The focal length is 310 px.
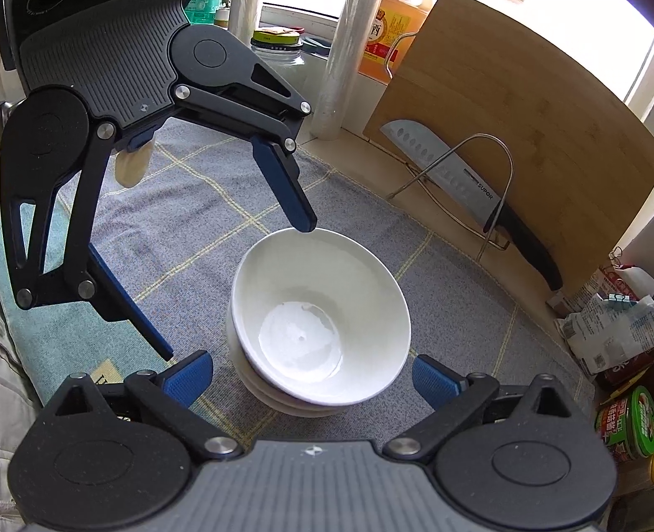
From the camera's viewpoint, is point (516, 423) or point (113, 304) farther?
point (113, 304)

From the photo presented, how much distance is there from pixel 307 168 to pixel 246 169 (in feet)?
0.265

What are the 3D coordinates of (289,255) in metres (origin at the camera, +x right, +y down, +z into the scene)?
(-0.022, -0.006, 0.183)

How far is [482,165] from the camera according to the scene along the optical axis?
32.0 centimetres

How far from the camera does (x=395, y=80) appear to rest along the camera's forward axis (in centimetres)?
34.1

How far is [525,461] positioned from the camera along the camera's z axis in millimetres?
41

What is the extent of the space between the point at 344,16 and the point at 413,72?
0.122 m

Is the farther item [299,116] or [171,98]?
[299,116]

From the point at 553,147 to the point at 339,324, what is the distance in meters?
0.323

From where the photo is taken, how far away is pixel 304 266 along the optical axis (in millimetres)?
187

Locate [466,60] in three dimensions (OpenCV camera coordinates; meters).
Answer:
(0.168, -0.247, 0.287)

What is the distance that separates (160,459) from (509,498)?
0.203ft

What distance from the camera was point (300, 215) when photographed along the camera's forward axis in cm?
16.5

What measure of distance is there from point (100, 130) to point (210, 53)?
0.066 meters

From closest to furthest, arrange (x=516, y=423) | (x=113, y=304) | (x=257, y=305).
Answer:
(x=516, y=423)
(x=113, y=304)
(x=257, y=305)

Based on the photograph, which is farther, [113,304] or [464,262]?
[464,262]

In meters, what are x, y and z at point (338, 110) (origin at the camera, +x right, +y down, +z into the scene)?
(0.019, -0.233, 0.428)

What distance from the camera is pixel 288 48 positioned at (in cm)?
38.3

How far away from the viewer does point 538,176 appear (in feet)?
0.961

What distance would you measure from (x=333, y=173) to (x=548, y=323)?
0.359m

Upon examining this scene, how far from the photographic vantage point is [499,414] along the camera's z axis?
0.078 metres

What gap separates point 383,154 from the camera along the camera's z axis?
0.479 m

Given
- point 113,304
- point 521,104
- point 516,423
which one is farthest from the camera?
point 521,104
